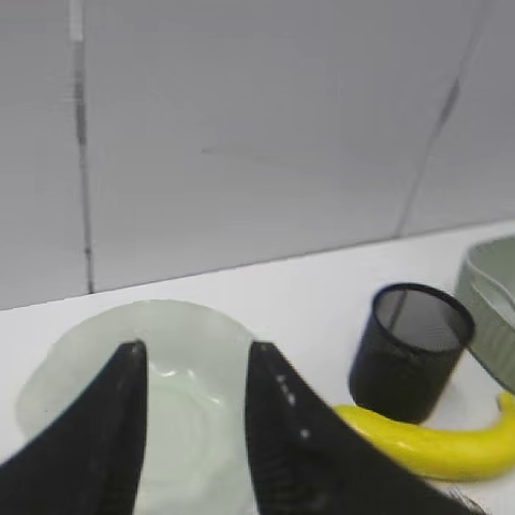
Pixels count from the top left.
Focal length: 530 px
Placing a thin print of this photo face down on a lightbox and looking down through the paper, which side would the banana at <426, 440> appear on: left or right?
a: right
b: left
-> b
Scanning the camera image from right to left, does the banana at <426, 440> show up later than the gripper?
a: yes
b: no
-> b
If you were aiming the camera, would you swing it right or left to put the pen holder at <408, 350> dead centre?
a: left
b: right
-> b
